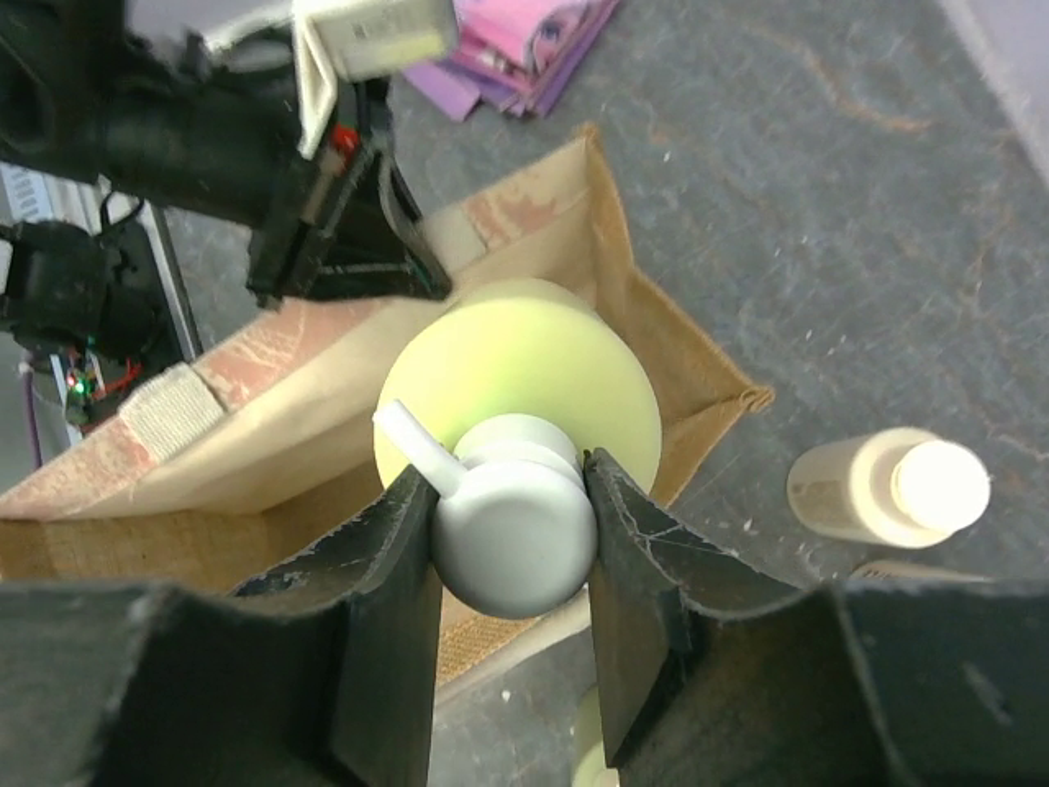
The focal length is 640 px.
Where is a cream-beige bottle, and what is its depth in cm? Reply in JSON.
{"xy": [905, 487], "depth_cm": 33.4}
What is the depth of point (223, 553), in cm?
41.9
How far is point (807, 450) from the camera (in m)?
0.49
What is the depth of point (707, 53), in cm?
55.6
